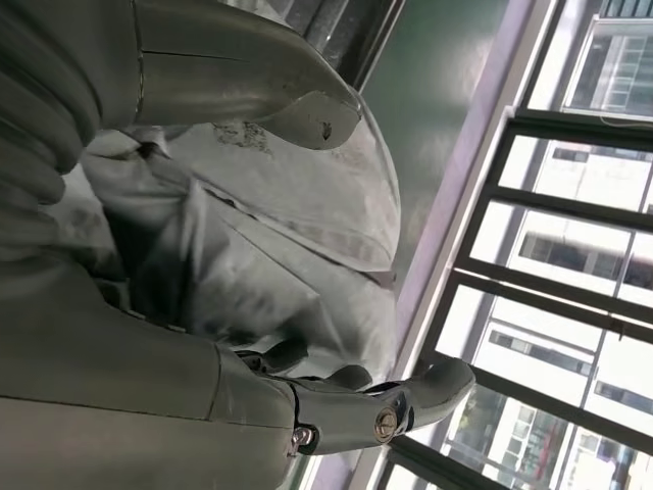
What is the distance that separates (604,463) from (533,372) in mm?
621

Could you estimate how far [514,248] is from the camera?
3.10 metres

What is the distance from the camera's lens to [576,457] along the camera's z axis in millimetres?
2468

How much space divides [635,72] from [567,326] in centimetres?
192.4

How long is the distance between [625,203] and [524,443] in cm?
173.3

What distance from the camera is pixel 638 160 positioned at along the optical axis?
2.90 metres

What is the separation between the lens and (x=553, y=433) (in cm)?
257.2

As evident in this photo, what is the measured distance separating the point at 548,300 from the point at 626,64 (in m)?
1.87

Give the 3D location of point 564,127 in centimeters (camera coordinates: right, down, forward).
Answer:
(174.2, -86.2, 309.6)

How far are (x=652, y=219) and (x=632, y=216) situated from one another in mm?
117

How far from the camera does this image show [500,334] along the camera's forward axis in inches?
115.10

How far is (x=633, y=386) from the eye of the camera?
2.48 m

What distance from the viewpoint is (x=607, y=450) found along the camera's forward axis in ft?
7.91

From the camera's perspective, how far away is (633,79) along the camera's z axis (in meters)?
3.03

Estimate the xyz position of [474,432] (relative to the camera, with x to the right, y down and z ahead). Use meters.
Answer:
(0.967, 1.219, 2.773)

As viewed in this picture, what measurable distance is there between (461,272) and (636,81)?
186.4 cm

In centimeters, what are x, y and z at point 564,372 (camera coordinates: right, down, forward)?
(151.2, 80.7, 266.9)

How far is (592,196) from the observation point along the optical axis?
296.4cm
